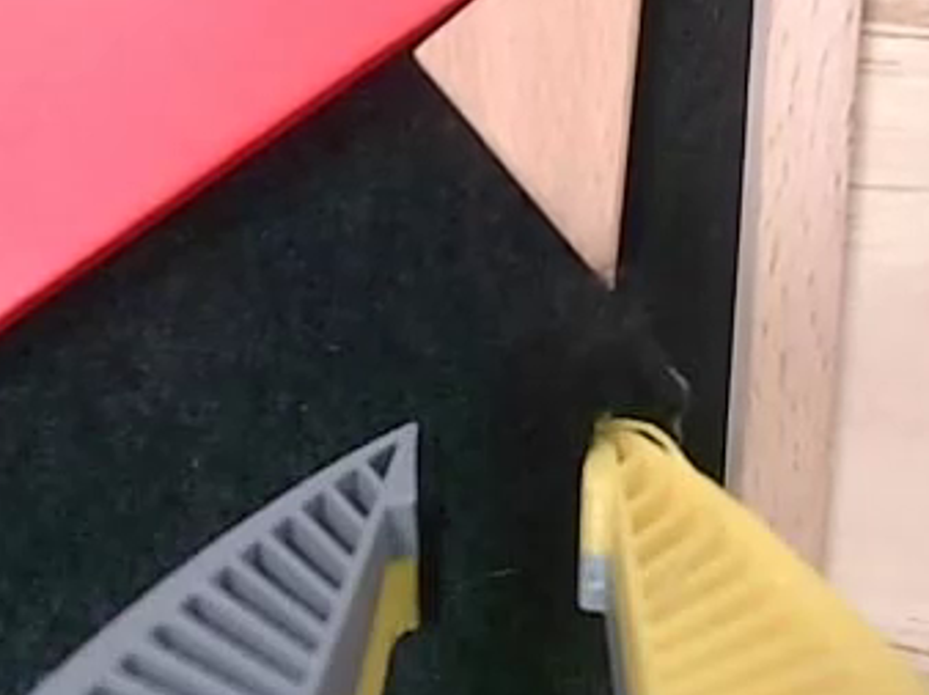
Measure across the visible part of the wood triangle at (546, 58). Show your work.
Physical span ≈ 2.4 cm
Endpoints: (416, 47), (635, 67)
Apparent span = √((635 − 416)² + (67 − 47)²) = 220 px
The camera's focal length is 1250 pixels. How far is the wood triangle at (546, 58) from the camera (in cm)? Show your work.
Distance = focal length × physical span / apparent span = 1250 × 2.4 / 220 = 13.6 cm
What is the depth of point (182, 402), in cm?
14.3
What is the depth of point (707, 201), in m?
0.14
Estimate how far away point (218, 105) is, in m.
0.13
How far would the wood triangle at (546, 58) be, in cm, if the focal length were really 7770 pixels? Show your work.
Distance = focal length × physical span / apparent span = 7770 × 2.4 / 220 = 84.8 cm
